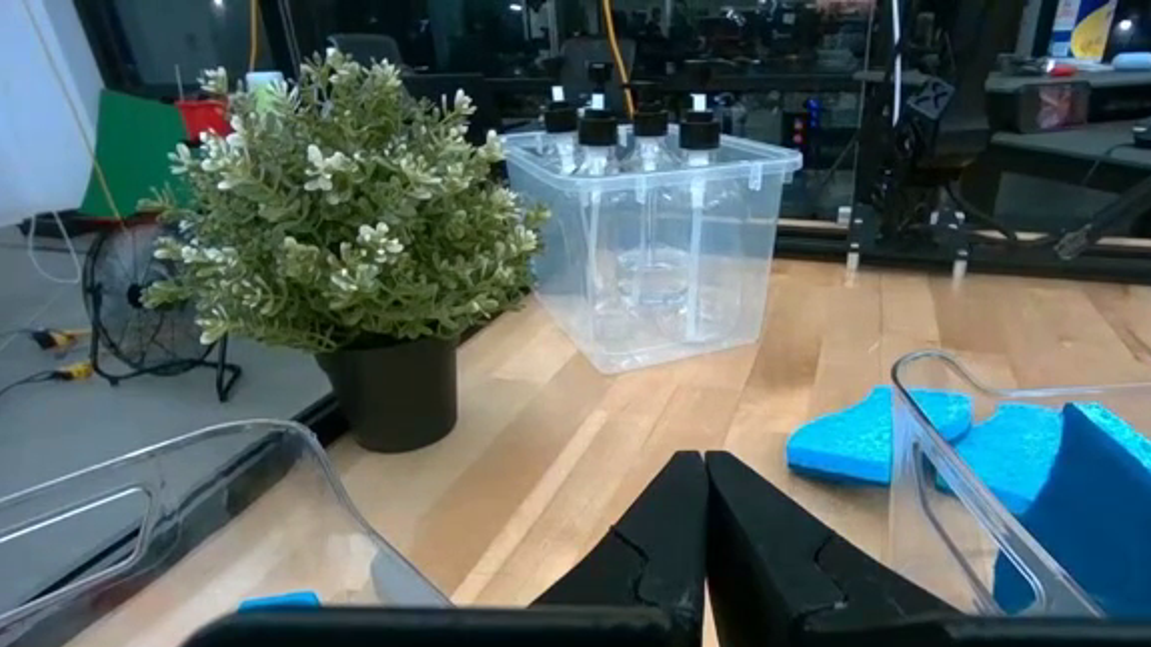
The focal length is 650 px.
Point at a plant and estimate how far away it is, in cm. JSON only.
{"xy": [351, 241], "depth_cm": 30.5}
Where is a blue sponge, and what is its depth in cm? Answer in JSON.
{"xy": [1129, 521], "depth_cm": 19.7}
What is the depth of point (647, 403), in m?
0.46
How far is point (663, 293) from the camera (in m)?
0.48
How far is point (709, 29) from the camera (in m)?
3.20
